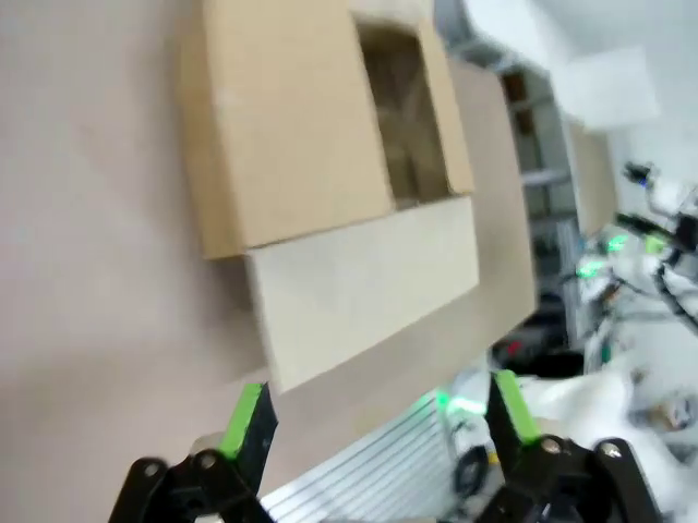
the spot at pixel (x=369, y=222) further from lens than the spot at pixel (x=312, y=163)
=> Yep
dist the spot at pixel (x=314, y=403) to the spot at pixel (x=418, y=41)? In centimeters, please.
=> 47.8
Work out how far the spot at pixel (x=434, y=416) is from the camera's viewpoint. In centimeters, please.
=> 84.6
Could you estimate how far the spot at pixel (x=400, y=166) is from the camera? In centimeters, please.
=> 56.3
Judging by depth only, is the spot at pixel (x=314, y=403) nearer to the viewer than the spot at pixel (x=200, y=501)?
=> Nope
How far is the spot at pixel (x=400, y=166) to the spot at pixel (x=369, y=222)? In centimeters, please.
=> 21.8
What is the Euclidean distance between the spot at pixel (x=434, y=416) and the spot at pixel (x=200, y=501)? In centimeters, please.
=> 82.4
